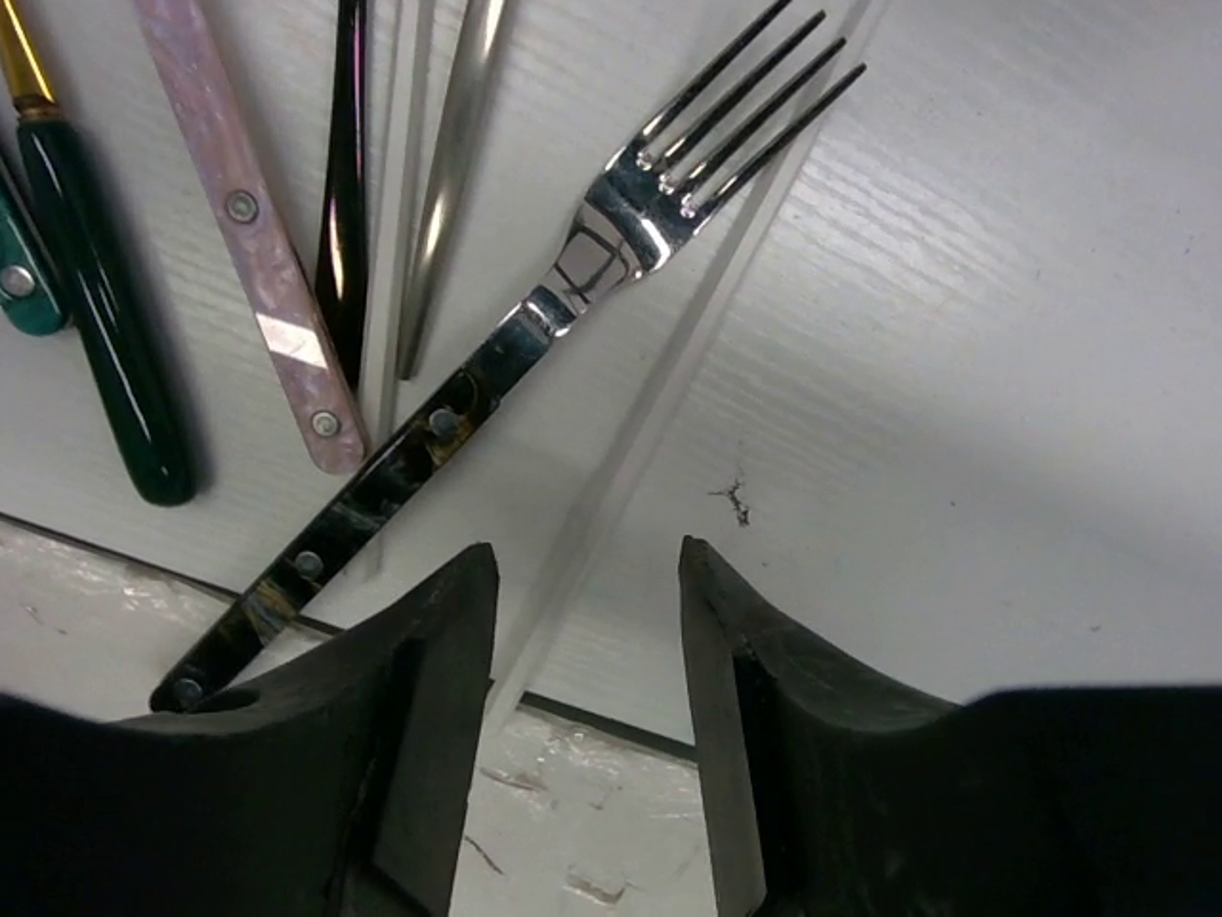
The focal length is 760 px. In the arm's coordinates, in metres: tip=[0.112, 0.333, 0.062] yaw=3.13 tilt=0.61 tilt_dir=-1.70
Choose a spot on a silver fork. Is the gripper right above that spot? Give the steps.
Silver fork: pixel (652, 201)
Spot straight below the gripper: (581, 501)
Offset right in the picture ≈ 0.017 m
Offset up in the picture ≈ 0.069 m
Picture right, in the arm's axes = (cos(yaw), sin(yaw)) = (cos(3.13), sin(3.13)) = (-1.000, 0.012)
Picture up, in the arm's axes = (-sin(yaw), cos(yaw)) = (-0.012, -1.000)
Move = offset right * picture right + offset up * picture up = 0.017 * (-1.000, 0.012) + 0.069 * (-0.012, -1.000) = (-0.018, -0.069) m
Target = tip + move = (0.112, 0.333) + (-0.018, -0.069) = (0.094, 0.264) m
Distance to move = sqrt((-0.018)^2 + (-0.069)^2) = 0.071 m
Lined up (within 0.02 m)? 0.071 >= 0.02, so no
